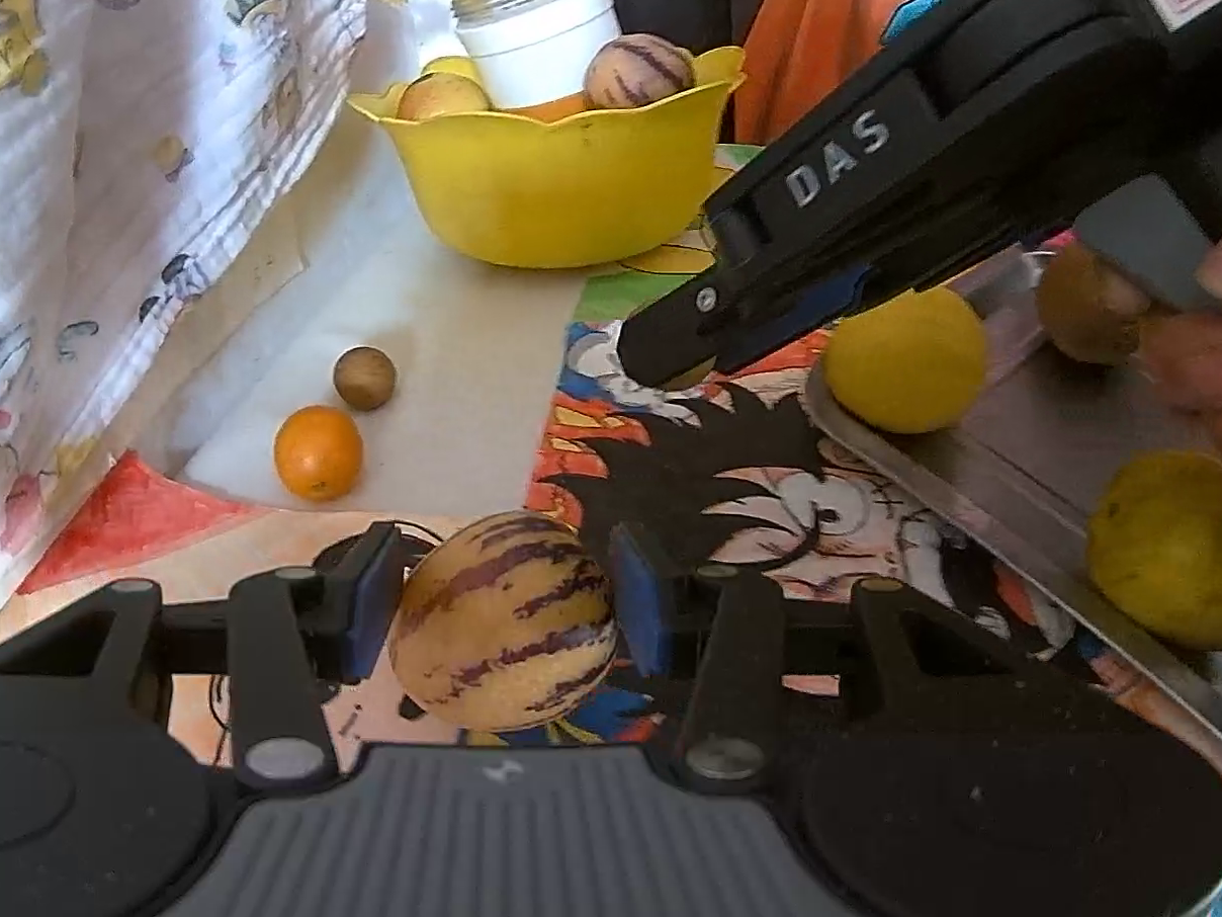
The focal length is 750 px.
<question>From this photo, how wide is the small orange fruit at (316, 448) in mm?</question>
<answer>roughly 32mm</answer>
